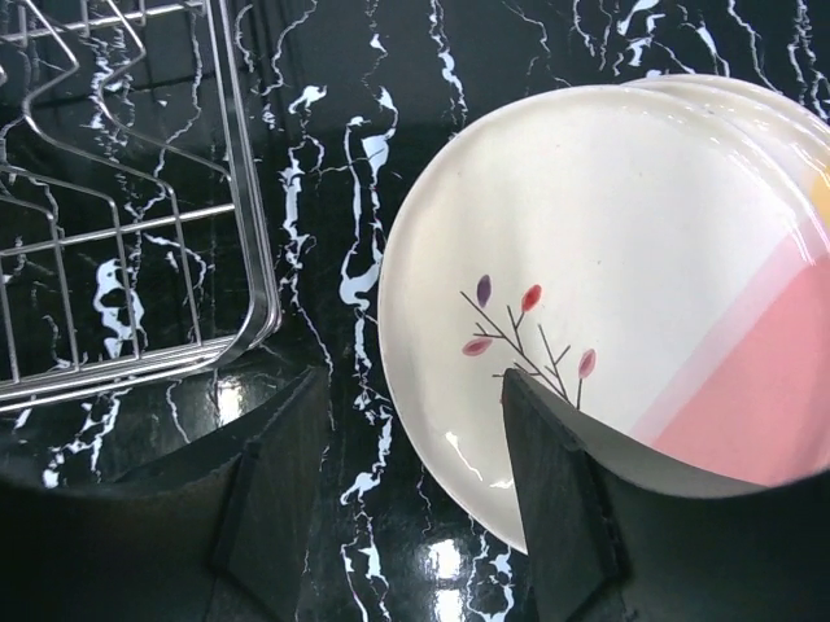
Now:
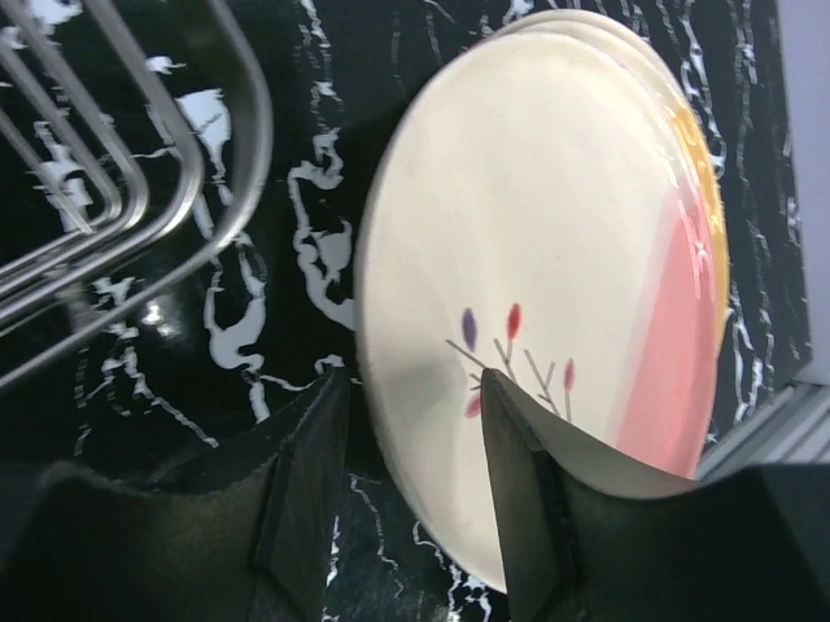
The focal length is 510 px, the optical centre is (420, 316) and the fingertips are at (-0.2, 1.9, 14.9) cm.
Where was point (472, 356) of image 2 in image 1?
[482, 311]
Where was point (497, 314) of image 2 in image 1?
[515, 287]
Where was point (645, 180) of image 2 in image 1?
[742, 217]
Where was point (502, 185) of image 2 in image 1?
[541, 193]
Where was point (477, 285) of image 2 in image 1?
[499, 262]
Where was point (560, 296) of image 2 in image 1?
[592, 291]
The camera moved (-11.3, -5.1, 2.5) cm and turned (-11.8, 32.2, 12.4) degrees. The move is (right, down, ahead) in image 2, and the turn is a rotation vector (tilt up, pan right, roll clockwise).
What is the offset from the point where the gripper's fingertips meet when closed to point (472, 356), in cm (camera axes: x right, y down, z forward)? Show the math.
Same point in image 1: (482, 311)
Lens distortion: small
With the camera's turn undone = (482, 311) rotated by (11.8, -32.2, -12.4) degrees = (162, 216)
Parallax in x = 162 − 472 = -310 px
Pixels from centre = 162 − 420 = -258 px
Depth = (focal length × move right − pixels from centre × move ahead) ÷ parallax = (510 × (-11.3) − (-258) × 2.5) ÷ (-310) = (-5763 − (-645)) ÷ (-310) = -5118 ÷ (-310) = 16.5 cm
Right of the camera = (x − centre x) × depth ÷ focal length = (472 − 420) × 16.5 ÷ 510 = 1.7 cm
Down from the camera = (y − centre y) × depth ÷ focal length = (356 − 316) × 16.5 ÷ 510 = 1.3 cm
From the fingertips = (right, down, depth) − fingertips = (1.7, 1.3, 16.5) − (-0.2, 1.9, 14.9) = (1.9, -0.6, 1.6) cm
Between the fingers? maybe
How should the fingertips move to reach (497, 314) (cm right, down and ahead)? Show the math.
Same point in image 1: (515, 287)
Lens distortion: small
With the camera's turn undone = (515, 287) rotated by (11.8, -32.2, -12.4) degrees = (194, 183)
Parallax in x = 194 − 497 = -303 px
Pixels from centre = 194 − 420 = -226 px
Depth = (focal length × move right − pixels from centre × move ahead) ÷ parallax = (510 × (-11.3) − (-226) × 2.5) ÷ (-303) = (-5763 − (-565)) ÷ (-303) = -5198 ÷ (-303) = 17.2 cm
Right of the camera = (x − centre x) × depth ÷ focal length = (497 − 420) × 17.2 ÷ 510 = 2.6 cm
Down from the camera = (y − centre y) × depth ÷ focal length = (314 − 316) × 17.2 ÷ 510 = -0.1 cm
From the fingertips = (right, down, depth) − fingertips = (2.6, -0.1, 17.2) − (-0.2, 1.9, 14.9) = (2.8, -2.0, 2.3) cm
Between the fingers? no
